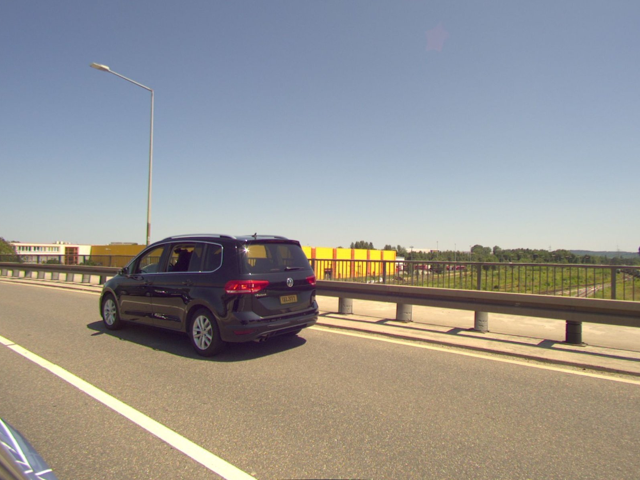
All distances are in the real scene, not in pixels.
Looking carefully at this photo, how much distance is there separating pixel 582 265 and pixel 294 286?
6078 millimetres

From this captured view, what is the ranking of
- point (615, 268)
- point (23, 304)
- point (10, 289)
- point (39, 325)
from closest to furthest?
1. point (615, 268)
2. point (39, 325)
3. point (23, 304)
4. point (10, 289)

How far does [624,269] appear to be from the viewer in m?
7.20

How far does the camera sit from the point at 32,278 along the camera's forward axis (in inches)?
774

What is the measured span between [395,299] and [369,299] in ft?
1.81

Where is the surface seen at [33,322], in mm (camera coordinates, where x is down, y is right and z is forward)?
(1610, -5736, 8112)

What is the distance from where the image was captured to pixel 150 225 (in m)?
18.4

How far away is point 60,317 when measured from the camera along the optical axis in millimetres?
8703

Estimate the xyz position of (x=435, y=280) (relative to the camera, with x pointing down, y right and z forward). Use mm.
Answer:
(948, 2787, 9599)

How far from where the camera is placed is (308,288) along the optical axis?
480cm

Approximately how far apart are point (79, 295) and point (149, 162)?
7.68 metres

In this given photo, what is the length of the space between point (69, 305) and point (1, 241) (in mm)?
77067

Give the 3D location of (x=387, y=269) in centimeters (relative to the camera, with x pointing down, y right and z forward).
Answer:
(76, 178, 1046)

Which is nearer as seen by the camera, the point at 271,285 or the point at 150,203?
the point at 271,285

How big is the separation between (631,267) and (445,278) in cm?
351

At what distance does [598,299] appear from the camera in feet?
17.0

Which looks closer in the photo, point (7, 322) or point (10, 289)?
point (7, 322)

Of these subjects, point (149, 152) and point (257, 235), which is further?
point (149, 152)

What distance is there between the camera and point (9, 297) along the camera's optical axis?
486 inches

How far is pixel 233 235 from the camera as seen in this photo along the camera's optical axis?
5.36 meters

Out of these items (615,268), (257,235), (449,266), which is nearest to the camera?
(257,235)

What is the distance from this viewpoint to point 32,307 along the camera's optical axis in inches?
399

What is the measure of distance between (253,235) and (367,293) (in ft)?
9.16
